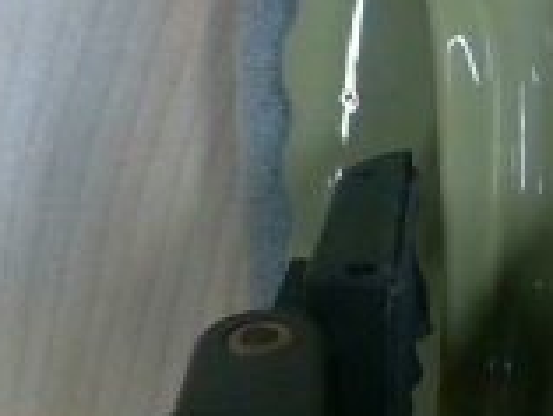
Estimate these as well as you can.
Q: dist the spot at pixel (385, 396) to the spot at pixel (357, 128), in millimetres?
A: 51 mm
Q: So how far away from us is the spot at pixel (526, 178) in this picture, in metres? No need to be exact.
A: 0.09 m
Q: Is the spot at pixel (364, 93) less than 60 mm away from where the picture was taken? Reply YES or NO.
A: NO
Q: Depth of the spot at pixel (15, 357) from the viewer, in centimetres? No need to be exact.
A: 17 cm
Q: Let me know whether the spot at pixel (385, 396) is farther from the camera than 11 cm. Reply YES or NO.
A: NO
